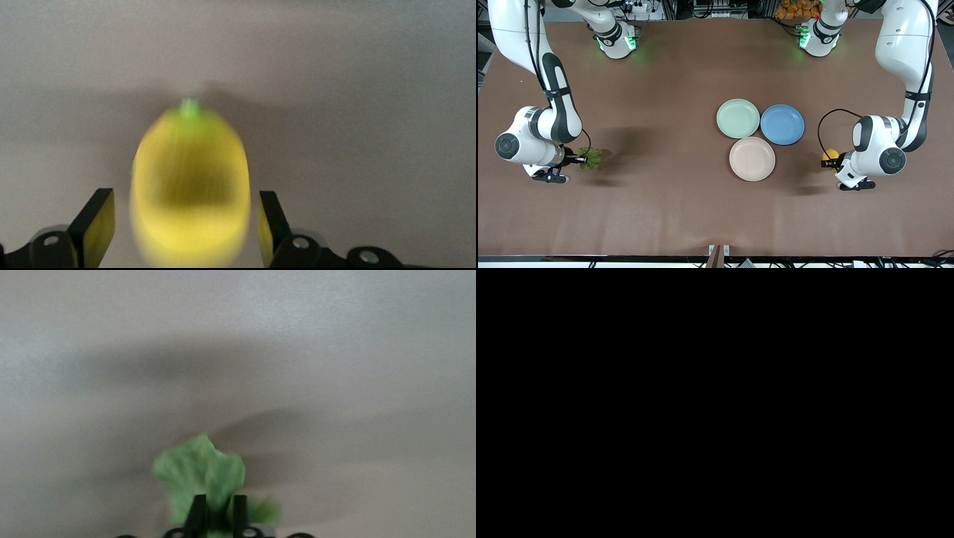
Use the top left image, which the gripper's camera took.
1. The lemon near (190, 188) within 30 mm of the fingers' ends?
yep
